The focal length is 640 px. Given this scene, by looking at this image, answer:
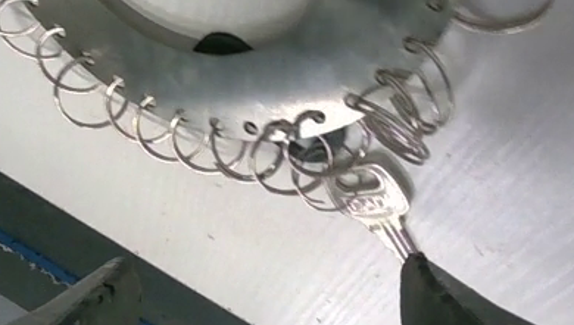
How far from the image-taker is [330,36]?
0.154m

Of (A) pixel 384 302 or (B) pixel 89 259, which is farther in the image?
(B) pixel 89 259

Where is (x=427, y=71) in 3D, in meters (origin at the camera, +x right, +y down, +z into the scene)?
(0.032, -0.022, 0.150)

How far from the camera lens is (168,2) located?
0.555 feet

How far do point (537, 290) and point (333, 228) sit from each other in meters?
0.062

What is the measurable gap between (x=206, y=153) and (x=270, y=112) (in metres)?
0.034

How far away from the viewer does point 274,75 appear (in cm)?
16.8

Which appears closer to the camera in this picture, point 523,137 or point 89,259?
point 523,137

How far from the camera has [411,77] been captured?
153mm

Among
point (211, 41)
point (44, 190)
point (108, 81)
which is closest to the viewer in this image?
point (211, 41)

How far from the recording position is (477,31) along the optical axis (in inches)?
5.47

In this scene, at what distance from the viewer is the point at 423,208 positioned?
178mm

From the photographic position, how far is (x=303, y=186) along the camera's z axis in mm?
192

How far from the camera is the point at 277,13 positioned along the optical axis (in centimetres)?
15.7

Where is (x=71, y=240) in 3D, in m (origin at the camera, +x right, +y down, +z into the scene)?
(-0.100, 0.035, 0.284)

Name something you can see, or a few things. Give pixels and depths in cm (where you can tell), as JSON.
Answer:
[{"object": "silver key", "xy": [376, 205], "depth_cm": 18.5}, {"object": "keyring", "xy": [340, 56]}]

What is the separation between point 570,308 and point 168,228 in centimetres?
14.1

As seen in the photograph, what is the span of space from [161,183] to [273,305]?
6.6 cm
